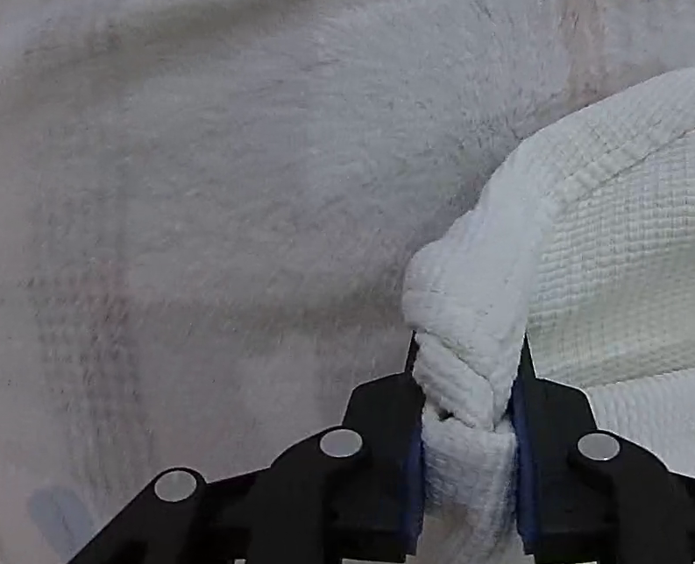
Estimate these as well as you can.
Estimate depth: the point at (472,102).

Estimated at 15.9 centimetres.

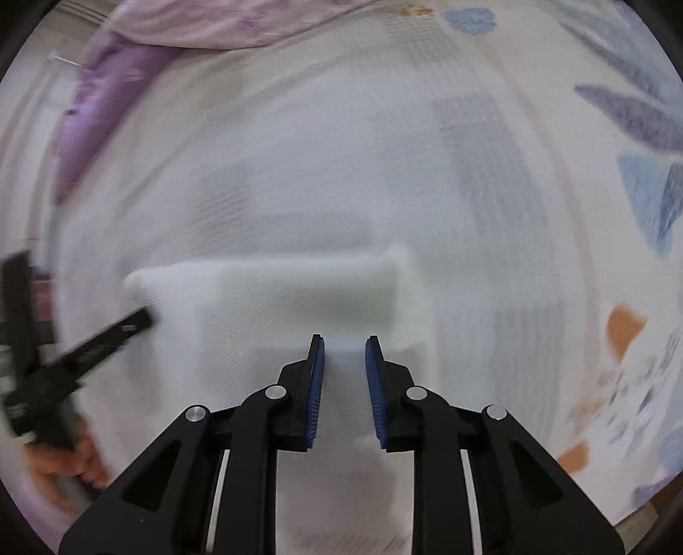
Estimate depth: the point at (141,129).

Estimated at 24.4 centimetres.

